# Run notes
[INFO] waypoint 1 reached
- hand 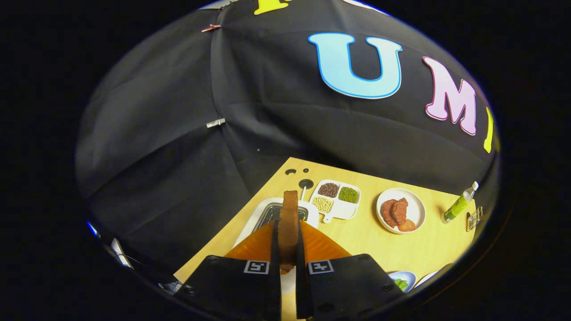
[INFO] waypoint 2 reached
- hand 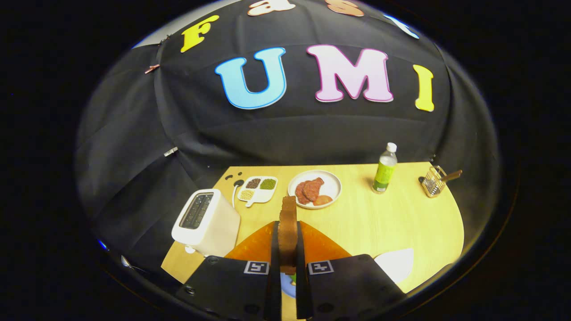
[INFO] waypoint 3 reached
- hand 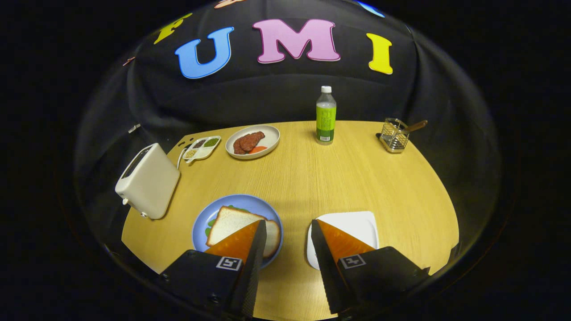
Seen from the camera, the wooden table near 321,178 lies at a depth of 36.9 centimeters.
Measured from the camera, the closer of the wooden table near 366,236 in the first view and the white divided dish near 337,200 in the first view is the wooden table.
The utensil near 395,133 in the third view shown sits 37.1 centimeters from the camera.
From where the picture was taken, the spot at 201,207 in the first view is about 66.8 centimeters away.
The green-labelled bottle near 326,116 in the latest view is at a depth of 39.6 centimeters.
